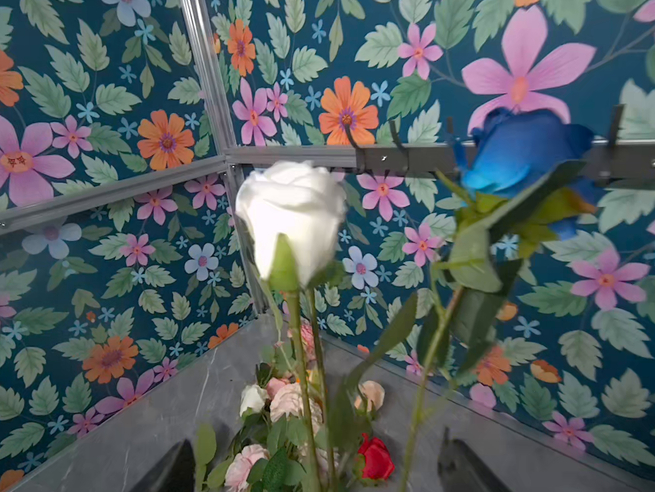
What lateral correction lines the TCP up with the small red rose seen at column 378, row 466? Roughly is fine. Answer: 9 cm to the right
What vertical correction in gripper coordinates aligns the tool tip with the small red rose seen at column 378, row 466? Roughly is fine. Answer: 36 cm down
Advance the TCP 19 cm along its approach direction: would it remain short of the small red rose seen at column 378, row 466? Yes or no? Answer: Yes
